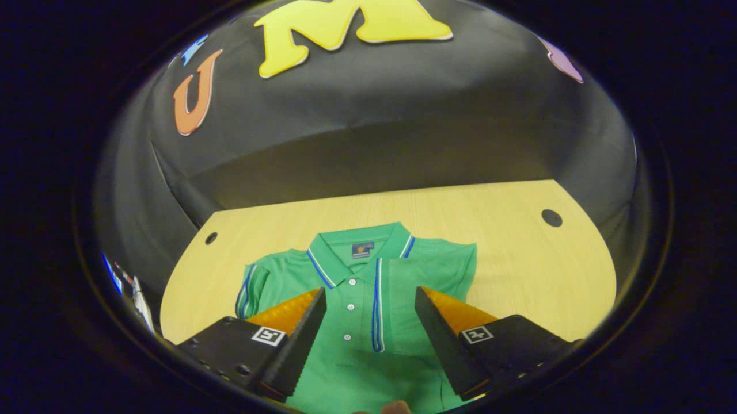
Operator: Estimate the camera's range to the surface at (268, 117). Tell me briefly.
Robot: Close to 26.4cm.
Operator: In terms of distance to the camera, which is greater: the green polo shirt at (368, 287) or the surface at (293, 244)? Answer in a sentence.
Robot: The surface at (293, 244) is farther.
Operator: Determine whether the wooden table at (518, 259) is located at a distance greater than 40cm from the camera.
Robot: no
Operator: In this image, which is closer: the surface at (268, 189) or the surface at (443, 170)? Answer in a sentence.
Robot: I'd say the surface at (443, 170).
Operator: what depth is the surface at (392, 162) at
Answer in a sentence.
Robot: It's about 32.9cm away.
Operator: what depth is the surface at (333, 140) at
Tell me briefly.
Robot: Approximately 29.5cm.
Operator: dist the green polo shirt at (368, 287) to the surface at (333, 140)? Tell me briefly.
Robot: 27.2cm
